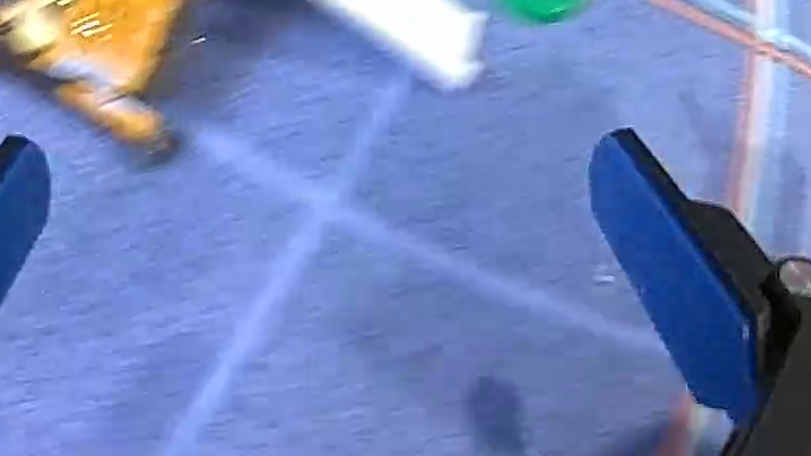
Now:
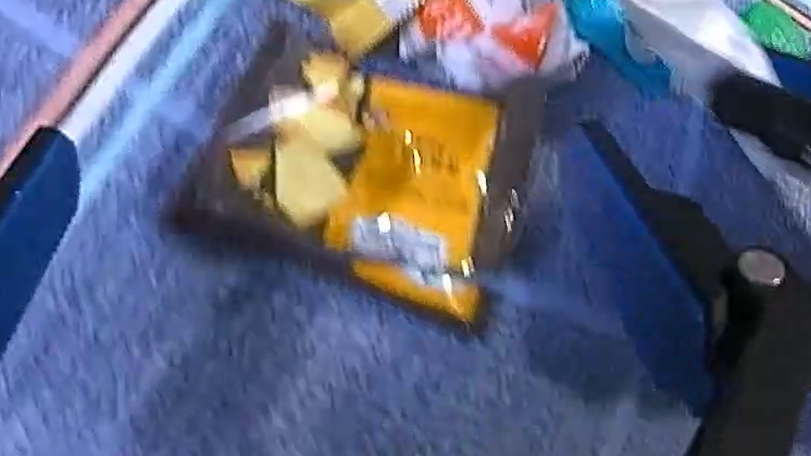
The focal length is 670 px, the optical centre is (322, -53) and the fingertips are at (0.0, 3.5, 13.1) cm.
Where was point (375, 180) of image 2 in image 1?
[76, 27]
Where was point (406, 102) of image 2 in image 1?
out of view
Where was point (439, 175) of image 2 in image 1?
[122, 29]
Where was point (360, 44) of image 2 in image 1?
out of view
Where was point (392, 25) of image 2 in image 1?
out of view
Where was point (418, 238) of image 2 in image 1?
[104, 72]
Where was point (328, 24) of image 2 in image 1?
out of view
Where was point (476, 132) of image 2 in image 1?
[155, 4]
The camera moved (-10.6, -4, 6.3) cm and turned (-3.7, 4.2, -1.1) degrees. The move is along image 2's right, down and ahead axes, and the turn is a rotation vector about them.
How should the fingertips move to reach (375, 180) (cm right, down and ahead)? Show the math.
Match in image 1: (76, 27)
Lens distortion: small
Corrected for the turn = (76, 27) rotated by (3.7, -4.2, 1.1) degrees = (19, -20)
Shift in x = 19 − 375 = -356 px
Pixels from centre = 19 − 322 = -303 px
Depth = (focal length × move right − pixels from centre × move ahead) ÷ shift = (670 × (-10.6) − (-303) × 6.3) ÷ (-356) = (-7102 − (-1908.9)) ÷ (-356) = -5193.1 ÷ (-356) = 14.6 cm
Right of the camera ≈ 1.2 cm
Down from the camera ≈ 5.3 cm
From the fingertips = (right, down, depth) − fingertips = (1.2, 5.3, 14.6) − (0.0, 3.5, 13.1) = (1.2, 1.8, 1.5) cm
Would the fingertips close on that exact spot? no
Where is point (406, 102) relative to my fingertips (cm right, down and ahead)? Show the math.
Match in image 1: out of view, so can't triangulate
Estimated depth ≈ 14.6 cm
Right of the camera = (x − centre x) × depth ÷ focal length = (406 − 322) × 14.6 ÷ 670 = 1.8 cm
Down from the camera = (y − centre y) × depth ÷ focal length = (102 − (-53)) × 14.6 ÷ 670 = 3.4 cm
From the fingertips = (right, down, depth) − fingertips = (1.8, 3.4, 14.6) − (0.0, 3.5, 13.1) = (1.8, -0.1, 1.5) cm
Would the fingertips close on that exact spot? maybe
